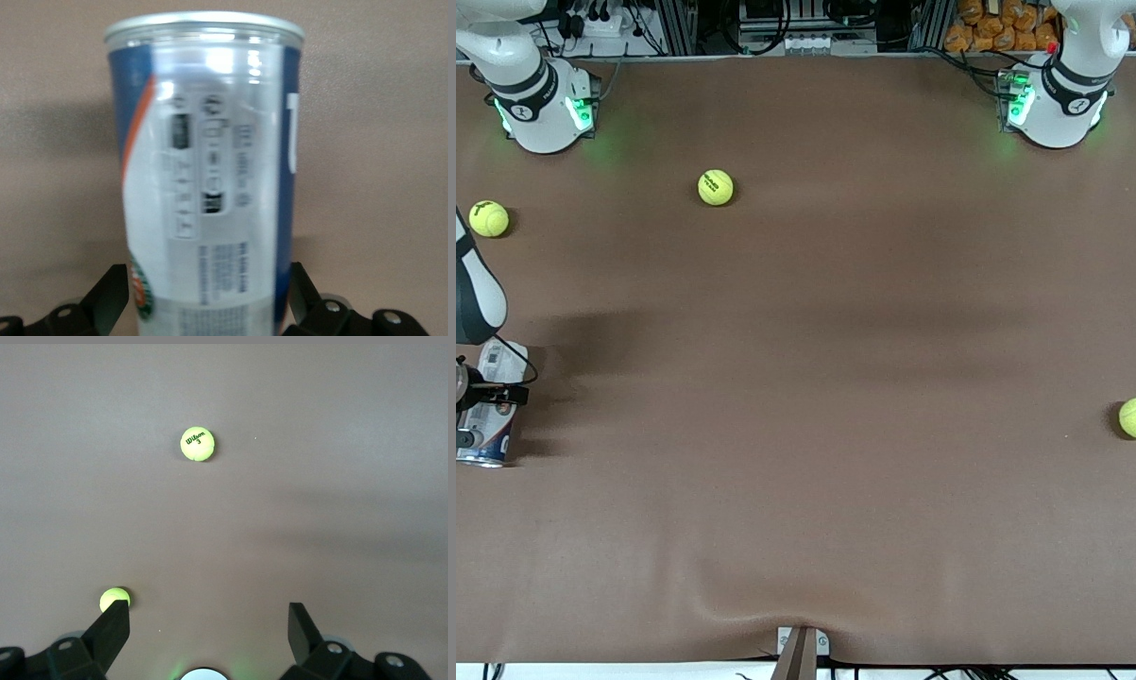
**what correction lines the end effector up with the tennis can near column 211, row 182? horizontal and vertical
Reply in plain English.**
0.5 cm right and 6.4 cm up to line up with the tennis can near column 211, row 182.

**Need depth of the tennis can near column 211, row 182 from the camera. Reply in plain English.**
About 8.7 cm from the camera.

